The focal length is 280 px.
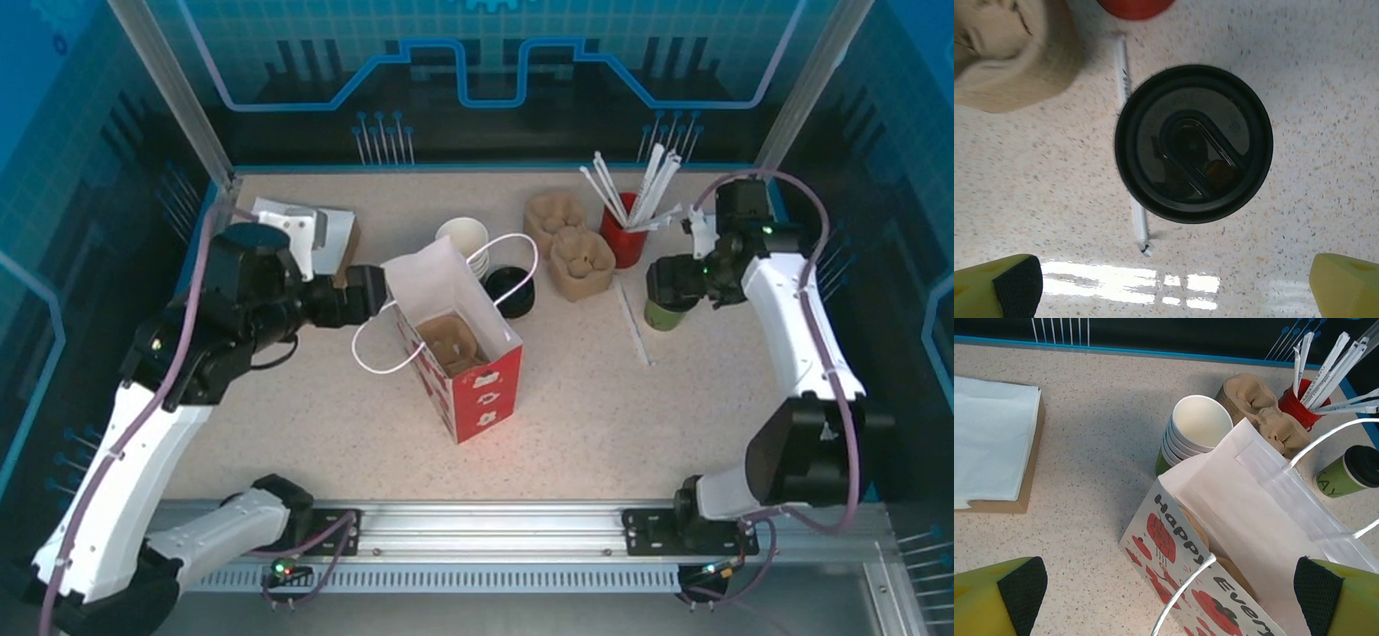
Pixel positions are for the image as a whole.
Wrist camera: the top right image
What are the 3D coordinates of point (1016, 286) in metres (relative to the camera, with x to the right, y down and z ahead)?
(-0.044, 0.038, 0.080)

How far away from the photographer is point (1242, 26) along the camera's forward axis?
258mm

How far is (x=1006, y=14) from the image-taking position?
0.208m

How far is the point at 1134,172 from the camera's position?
0.144 meters

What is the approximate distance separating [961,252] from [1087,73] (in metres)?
0.223

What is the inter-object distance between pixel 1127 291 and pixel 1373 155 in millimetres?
271

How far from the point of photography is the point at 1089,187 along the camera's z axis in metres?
0.269

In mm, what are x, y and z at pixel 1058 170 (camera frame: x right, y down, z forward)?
(-106, 12, 270)

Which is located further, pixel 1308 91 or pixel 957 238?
pixel 957 238

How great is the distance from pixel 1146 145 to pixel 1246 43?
17.5cm

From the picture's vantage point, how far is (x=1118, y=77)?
0.264m

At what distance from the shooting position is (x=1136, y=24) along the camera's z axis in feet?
0.861

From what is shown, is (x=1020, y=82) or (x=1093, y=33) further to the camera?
(x=1093, y=33)

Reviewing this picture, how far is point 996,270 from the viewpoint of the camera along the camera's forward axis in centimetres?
7.6

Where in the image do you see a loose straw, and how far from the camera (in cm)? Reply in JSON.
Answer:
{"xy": [1140, 221], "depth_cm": 26.4}

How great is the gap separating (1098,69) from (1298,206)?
0.766ft

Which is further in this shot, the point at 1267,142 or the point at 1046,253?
the point at 1046,253

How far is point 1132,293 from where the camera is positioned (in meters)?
0.270
